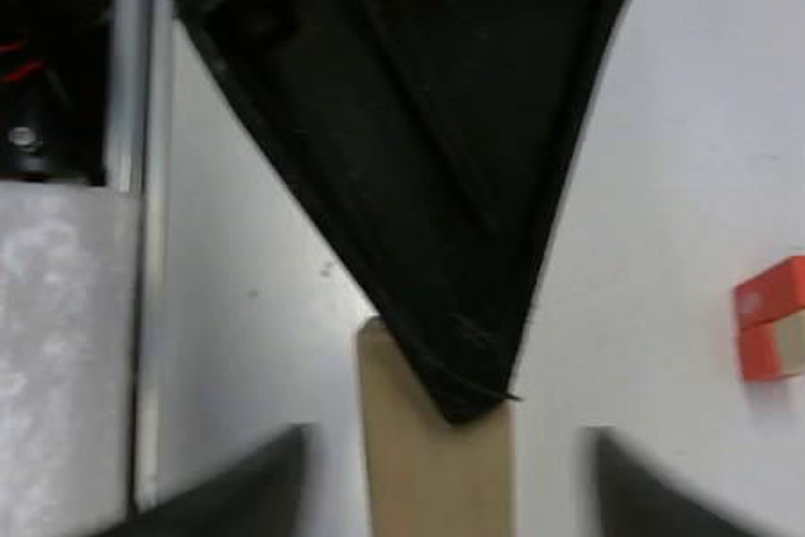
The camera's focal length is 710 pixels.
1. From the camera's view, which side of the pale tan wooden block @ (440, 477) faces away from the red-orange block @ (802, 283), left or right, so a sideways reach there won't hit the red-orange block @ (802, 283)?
Left
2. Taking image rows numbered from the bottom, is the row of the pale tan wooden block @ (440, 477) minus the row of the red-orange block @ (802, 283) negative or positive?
Negative
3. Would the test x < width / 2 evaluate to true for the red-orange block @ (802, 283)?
No
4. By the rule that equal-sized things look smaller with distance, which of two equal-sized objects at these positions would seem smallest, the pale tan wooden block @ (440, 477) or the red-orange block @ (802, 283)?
The red-orange block
